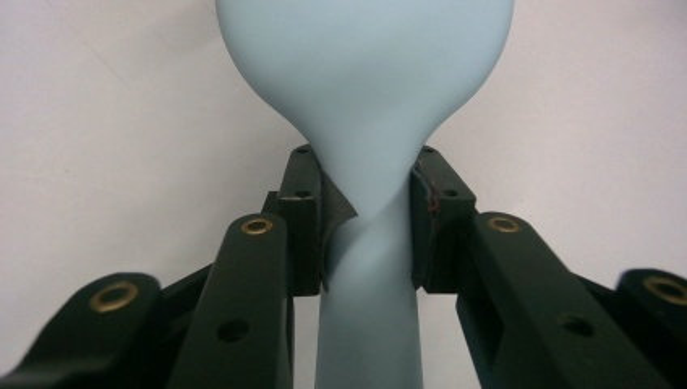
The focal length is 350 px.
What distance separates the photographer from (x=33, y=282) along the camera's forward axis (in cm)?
14.0

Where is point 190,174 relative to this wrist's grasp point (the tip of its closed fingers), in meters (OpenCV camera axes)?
(-0.075, -0.005, 0.053)

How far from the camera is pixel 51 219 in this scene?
14.8 centimetres

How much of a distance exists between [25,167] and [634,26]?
0.34 m

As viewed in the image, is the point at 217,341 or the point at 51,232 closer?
the point at 217,341

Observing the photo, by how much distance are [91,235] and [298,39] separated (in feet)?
0.44

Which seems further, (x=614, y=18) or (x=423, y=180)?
(x=614, y=18)

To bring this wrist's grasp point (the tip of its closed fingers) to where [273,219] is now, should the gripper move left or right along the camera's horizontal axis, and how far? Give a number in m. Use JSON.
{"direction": "left", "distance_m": 0.020}

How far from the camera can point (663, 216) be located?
18.1cm

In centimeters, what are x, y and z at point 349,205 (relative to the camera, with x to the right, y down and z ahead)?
(0.1, 0.3, 9.2)

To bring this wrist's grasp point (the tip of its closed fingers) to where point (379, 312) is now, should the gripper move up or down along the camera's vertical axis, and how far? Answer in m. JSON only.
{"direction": "down", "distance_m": 0.032}

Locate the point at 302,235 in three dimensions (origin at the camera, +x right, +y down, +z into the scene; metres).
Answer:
(-0.009, 0.009, 0.078)

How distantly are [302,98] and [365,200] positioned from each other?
30mm

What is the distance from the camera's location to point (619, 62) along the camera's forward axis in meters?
0.21

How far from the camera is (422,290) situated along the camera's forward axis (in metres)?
0.16

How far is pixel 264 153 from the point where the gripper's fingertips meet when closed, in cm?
7.5

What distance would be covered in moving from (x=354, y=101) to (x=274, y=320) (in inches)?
1.89

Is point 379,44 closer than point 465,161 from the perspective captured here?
Yes

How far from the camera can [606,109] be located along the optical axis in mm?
199

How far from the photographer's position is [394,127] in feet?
0.27

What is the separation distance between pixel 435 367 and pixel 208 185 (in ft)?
0.41

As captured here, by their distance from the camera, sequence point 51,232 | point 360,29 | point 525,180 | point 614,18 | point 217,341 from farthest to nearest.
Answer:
point 614,18
point 525,180
point 51,232
point 360,29
point 217,341

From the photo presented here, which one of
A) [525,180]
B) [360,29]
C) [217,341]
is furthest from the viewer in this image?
[525,180]

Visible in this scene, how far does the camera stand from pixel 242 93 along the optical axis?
0.579ft

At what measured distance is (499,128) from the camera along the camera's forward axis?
7.34 inches

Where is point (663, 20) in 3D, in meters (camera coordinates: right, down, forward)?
(0.206, -0.113, 0.226)

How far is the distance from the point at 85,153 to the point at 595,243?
245 mm
